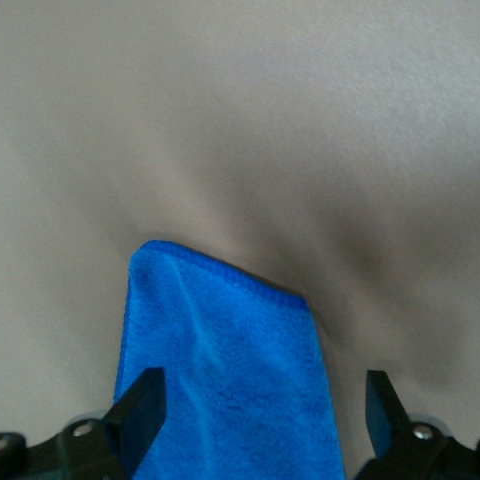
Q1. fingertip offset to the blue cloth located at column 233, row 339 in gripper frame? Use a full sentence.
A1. To bring the fingertips to the blue cloth, the gripper must move 1.6cm left, 1.6cm up and 0.9cm forward.

